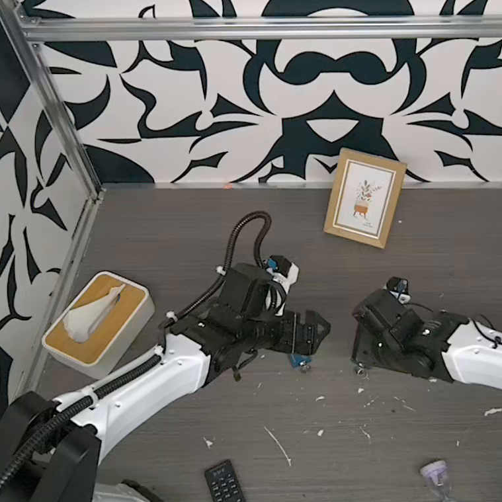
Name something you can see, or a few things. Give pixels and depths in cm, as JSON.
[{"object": "wooden picture frame", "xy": [364, 195], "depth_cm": 109.7}]
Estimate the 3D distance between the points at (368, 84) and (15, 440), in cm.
90.2
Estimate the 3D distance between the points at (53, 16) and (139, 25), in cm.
16.4
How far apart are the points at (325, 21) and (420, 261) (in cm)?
53.3
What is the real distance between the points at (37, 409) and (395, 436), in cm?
60.2
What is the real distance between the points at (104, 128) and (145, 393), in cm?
81.3
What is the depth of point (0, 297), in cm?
92.0
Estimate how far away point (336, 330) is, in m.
0.833
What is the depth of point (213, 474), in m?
0.803
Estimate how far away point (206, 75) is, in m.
1.054
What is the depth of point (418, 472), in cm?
81.0
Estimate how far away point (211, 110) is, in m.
1.125
